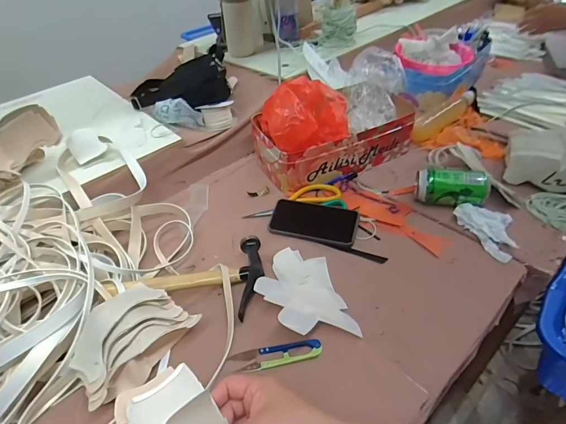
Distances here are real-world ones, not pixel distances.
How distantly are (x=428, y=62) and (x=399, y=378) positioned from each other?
779 mm

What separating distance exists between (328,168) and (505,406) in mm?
872

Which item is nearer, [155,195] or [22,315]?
[22,315]

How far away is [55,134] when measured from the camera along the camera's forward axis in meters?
0.665

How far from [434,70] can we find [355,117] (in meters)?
0.279

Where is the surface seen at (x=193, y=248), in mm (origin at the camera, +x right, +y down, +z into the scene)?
(-160, 66, 643)

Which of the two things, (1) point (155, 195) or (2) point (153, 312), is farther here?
(1) point (155, 195)

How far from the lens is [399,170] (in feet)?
2.539

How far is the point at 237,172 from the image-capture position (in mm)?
806

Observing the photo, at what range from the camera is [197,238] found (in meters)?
0.664

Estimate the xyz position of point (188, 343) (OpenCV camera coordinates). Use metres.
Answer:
(-0.128, 0.178, 0.488)

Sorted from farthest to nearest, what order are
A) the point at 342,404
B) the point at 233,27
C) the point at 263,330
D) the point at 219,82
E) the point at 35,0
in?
the point at 35,0
the point at 233,27
the point at 219,82
the point at 263,330
the point at 342,404

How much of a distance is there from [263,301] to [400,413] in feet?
0.689

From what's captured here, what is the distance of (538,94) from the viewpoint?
881mm

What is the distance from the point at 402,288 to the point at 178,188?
485 millimetres

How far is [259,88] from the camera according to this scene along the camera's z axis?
0.907 m

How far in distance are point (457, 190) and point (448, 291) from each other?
189 mm

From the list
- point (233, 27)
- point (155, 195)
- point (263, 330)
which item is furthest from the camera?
point (233, 27)

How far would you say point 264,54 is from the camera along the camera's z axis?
103.0 cm

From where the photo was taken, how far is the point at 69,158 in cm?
69.5

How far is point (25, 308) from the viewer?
53.2 centimetres

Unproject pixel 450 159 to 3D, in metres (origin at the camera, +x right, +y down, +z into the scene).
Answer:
(0.320, -0.101, 0.722)

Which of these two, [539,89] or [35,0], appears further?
[35,0]
